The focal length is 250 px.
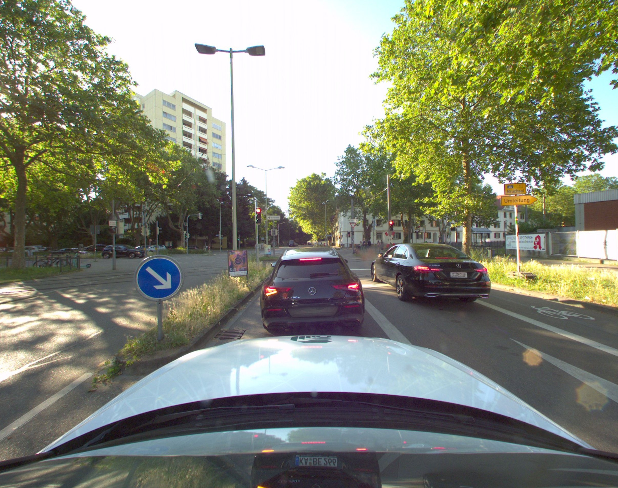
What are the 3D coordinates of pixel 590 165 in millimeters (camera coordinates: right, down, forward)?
(13733, -3782, 12161)

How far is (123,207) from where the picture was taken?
1438 inches

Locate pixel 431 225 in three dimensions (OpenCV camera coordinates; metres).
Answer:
(29.93, -4.60, 60.92)

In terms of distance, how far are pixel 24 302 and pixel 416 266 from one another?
10996 millimetres

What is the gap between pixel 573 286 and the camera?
7.10 meters

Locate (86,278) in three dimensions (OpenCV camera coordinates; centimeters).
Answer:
(-1133, 171, 1252)

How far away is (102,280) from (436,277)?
13740 mm

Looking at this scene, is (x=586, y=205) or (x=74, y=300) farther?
(x=586, y=205)

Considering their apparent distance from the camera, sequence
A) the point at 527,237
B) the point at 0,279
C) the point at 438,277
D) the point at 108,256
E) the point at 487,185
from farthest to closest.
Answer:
the point at 487,185 > the point at 108,256 > the point at 527,237 > the point at 0,279 > the point at 438,277

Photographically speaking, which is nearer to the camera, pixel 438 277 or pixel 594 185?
pixel 438 277

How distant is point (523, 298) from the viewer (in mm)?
6523

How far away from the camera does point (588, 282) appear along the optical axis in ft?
23.9

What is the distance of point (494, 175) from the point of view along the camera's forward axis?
17.5 meters

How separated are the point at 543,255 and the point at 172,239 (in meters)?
57.6

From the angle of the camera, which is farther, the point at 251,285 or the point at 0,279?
the point at 0,279

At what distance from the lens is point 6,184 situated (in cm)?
1625

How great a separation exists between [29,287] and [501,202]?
18173mm

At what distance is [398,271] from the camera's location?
6422 millimetres

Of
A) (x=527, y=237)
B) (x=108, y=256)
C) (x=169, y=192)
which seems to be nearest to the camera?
(x=527, y=237)

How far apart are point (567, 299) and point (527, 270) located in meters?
4.14

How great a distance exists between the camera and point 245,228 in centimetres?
6119

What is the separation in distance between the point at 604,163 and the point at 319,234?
52.8m

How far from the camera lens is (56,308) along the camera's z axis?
21.3 feet
